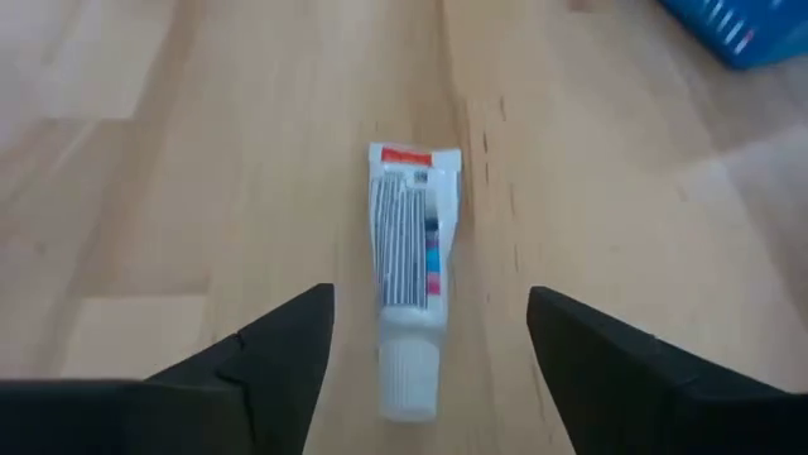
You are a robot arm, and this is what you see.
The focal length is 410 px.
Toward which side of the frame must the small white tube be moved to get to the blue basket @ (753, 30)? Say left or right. right
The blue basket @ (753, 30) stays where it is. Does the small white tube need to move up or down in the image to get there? up
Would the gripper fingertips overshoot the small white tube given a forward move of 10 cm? Yes.
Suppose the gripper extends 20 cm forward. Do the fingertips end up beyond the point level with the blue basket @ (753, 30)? Yes.
